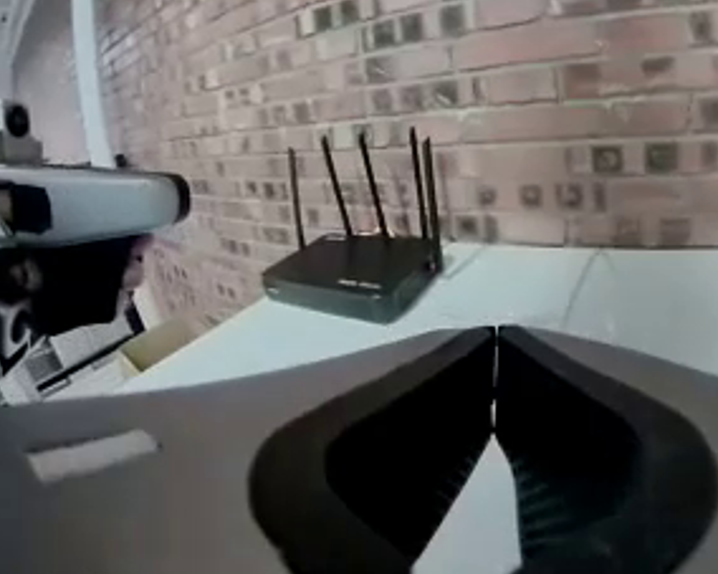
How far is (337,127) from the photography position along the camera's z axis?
0.75 meters

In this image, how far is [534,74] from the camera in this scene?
44.6 cm

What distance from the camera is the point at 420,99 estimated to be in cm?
59.3

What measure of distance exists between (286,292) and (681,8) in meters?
0.69

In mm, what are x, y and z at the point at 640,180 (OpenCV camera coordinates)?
(390, -128, 424)

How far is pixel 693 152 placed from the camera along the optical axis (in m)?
0.35

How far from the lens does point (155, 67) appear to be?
3.944 ft

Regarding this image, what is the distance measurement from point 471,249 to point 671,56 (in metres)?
0.45

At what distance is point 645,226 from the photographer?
453 mm

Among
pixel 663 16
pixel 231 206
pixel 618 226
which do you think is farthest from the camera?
pixel 231 206

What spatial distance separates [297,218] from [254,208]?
41.8 cm

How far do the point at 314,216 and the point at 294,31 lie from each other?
0.41 metres

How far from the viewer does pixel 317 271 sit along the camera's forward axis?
612 millimetres

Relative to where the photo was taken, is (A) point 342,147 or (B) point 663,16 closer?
(B) point 663,16

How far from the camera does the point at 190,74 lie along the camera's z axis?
1.05 m

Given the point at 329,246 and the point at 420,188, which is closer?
the point at 420,188

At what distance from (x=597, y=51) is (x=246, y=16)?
0.81 meters

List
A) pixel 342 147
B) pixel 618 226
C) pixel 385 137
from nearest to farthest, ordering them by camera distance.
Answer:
pixel 618 226 → pixel 385 137 → pixel 342 147

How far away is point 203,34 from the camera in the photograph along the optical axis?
36.85 inches

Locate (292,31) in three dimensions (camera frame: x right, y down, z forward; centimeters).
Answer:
(-17.8, -51.3, 71.7)

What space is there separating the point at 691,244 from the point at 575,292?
206 millimetres

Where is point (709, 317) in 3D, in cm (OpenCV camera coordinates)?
(36.5, 6.6, 31.5)

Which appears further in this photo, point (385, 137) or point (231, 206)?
point (231, 206)
